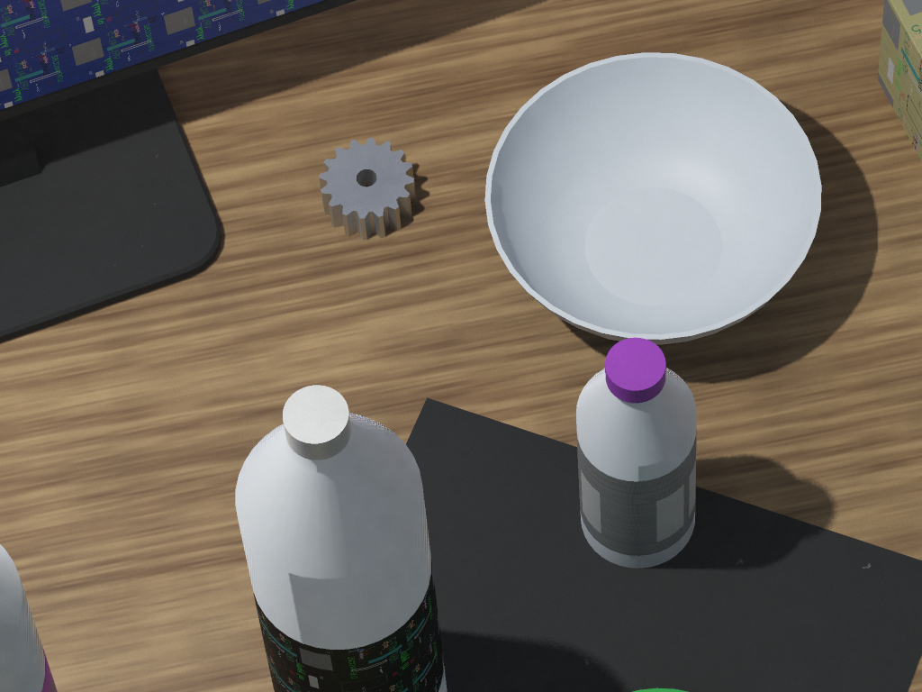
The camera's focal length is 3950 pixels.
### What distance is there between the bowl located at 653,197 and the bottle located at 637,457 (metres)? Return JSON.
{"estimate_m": 0.25}

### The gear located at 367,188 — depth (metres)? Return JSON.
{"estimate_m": 2.18}

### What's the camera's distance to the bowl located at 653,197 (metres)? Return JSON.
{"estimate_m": 2.19}

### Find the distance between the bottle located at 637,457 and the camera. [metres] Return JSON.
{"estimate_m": 1.98}

